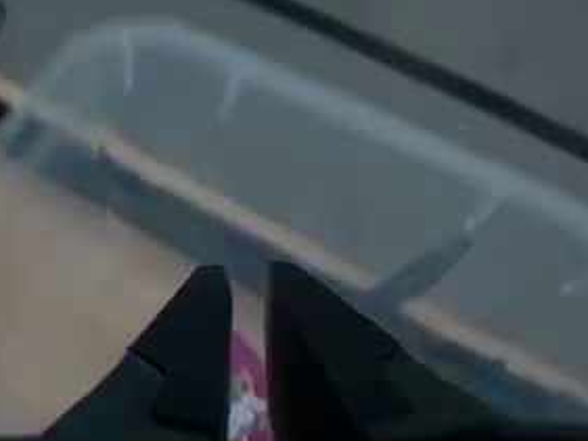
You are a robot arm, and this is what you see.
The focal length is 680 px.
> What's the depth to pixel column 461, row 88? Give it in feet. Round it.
5 ft
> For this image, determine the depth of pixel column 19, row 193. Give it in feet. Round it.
1 ft
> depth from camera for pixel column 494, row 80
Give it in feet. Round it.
5 ft
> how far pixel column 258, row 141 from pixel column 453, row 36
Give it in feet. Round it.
5 ft
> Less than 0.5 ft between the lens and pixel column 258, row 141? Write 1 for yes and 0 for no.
0
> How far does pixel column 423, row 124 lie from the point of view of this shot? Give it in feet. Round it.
5 ft
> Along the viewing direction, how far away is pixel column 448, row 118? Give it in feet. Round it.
5 ft
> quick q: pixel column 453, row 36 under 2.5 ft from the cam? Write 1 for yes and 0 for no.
0
